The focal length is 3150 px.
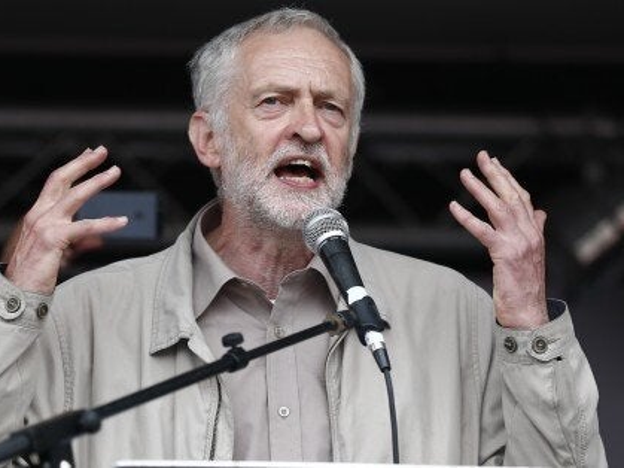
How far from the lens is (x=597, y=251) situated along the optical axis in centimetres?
1286

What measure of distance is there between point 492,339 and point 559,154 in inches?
287

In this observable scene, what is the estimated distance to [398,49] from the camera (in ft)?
44.9

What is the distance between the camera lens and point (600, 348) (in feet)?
47.5

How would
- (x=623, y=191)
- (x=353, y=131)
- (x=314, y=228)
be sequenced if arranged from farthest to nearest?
(x=623, y=191) > (x=353, y=131) > (x=314, y=228)

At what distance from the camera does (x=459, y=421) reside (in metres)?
5.83

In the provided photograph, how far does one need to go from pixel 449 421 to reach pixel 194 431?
50cm

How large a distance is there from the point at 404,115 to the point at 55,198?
26.6 feet

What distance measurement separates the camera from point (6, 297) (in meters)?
5.29

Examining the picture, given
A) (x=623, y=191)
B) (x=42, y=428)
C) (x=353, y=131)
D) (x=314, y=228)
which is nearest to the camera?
(x=42, y=428)

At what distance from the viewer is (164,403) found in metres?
5.68

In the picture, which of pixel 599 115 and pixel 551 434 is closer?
pixel 551 434

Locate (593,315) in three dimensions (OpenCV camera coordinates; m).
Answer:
(1.30, 0.37, 14.55)

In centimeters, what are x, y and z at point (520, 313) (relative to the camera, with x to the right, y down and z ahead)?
(36, 14, 544)

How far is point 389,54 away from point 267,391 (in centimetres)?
805

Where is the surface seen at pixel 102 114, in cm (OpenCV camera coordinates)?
(-87, -50, 1309)

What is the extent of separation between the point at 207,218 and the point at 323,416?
3.17 ft

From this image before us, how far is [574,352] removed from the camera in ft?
17.8

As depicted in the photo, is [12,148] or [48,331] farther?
[12,148]

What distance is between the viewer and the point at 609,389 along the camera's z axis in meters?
14.4

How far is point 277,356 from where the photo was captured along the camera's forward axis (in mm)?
5879

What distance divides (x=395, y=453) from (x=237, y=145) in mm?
1533

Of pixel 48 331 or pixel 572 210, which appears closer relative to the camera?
pixel 48 331
